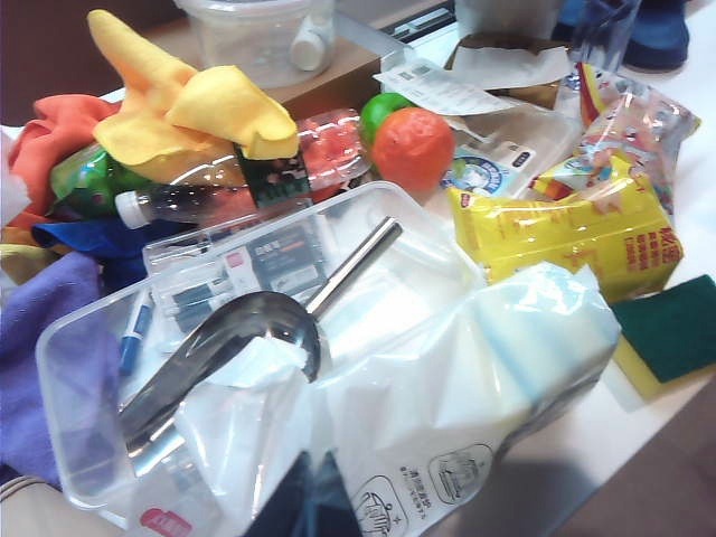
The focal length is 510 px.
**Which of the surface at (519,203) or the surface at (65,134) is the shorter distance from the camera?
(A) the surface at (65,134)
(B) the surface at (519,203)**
B

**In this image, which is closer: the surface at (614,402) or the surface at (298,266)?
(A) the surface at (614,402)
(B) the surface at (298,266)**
A

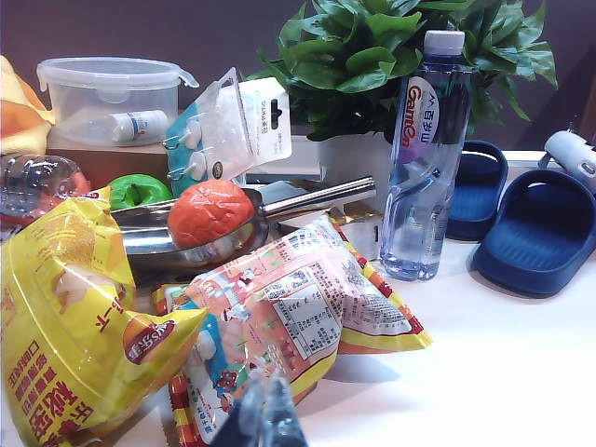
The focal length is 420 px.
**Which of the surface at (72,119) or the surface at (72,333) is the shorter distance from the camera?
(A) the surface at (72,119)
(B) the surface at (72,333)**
B

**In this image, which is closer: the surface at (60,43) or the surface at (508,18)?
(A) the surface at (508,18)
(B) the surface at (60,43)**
A

